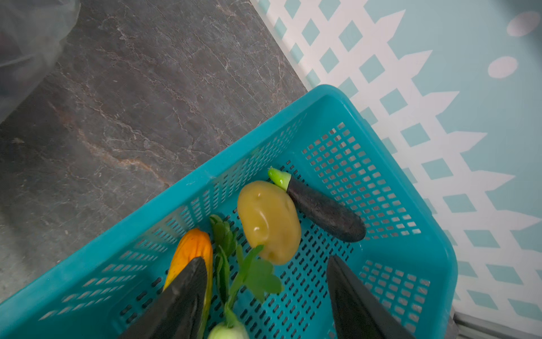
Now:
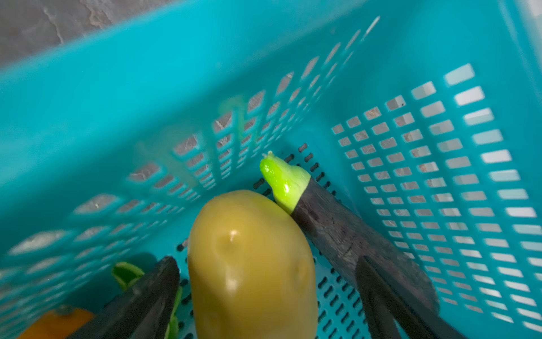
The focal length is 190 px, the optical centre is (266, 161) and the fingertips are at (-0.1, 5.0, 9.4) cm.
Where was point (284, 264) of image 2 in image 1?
[282, 204]
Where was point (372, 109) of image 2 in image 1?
[316, 140]
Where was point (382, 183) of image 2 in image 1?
[329, 175]
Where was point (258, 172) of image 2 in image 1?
[267, 174]
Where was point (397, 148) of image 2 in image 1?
[330, 156]
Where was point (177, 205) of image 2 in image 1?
[229, 192]
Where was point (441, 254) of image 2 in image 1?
[362, 207]
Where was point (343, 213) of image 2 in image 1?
[310, 190]
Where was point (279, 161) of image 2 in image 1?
[276, 170]
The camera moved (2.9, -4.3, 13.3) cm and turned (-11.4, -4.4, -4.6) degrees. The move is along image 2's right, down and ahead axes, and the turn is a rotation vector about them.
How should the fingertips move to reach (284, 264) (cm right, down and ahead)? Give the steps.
In image 1: (282, 204)
Lens distortion: small
With the camera's turn undone = (282, 204) rotated by (11.4, 4.4, 4.6) degrees = (294, 167)
Shift in y = 167 - 264 = -97 px
Pixels from centre = 167 - 161 = 6 px
Depth = (focal length · move down - pixels from centre · move ahead) / shift = (190 · (-4.3) - 6 · 13.3) / (-97) = (-817 - 79.8) / (-97) = -896.8 / (-97) = 9.2 cm
Right of the camera ≈ 0.9 cm
Down from the camera ≈ 4.7 cm
Offset = (right, down, depth) - fingertips = (0.9, 4.7, 9.2) - (-0.1, 5.0, 9.4) = (1.0, -0.3, -0.2) cm
Between the fingers? yes
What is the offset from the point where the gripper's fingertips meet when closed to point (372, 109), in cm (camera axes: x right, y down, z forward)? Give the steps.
In image 1: (316, 140)
Lens distortion: small
With the camera's turn undone = (316, 140) rotated by (11.4, 4.4, 4.6) degrees = (338, 104)
Shift in x = 338 - 372 = -34 px
Pixels from centre = 338 - 266 = 72 px
Depth = (focal length · move right - pixels from centre · move ahead) / shift = (190 · 2.9 - 72 · 13.3) / (-34) = (551 - 957.6) / (-34) = -406.6 / (-34) = 12.0 cm
Right of the camera ≈ 6.8 cm
Down from the camera ≈ -3.1 cm
Offset = (right, down, depth) - fingertips = (6.8, -3.1, 12.0) - (-0.1, 5.0, 9.4) = (6.9, -8.1, 2.6) cm
Between the fingers? no
